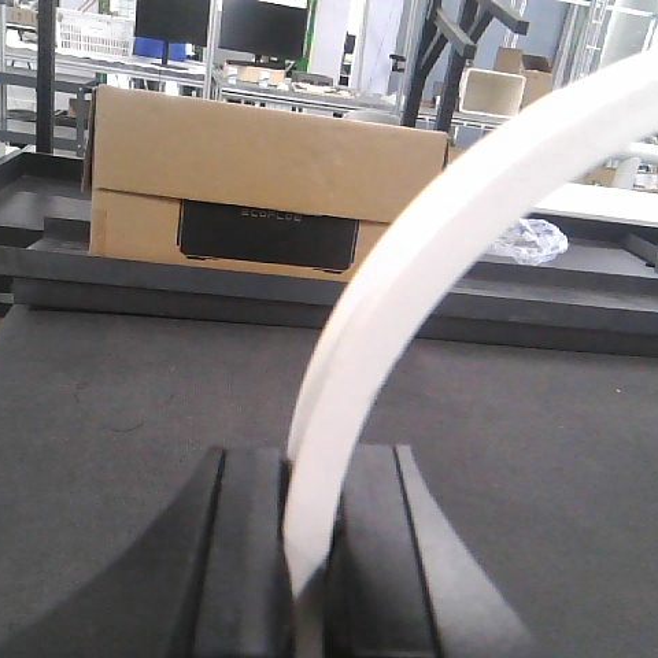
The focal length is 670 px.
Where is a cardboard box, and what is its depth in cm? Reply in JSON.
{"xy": [224, 185], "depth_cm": 86.7}
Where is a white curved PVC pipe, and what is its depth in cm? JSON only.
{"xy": [583, 122], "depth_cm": 8.4}
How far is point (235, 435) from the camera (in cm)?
68.0
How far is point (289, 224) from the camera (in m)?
0.901
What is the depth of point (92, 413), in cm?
68.3
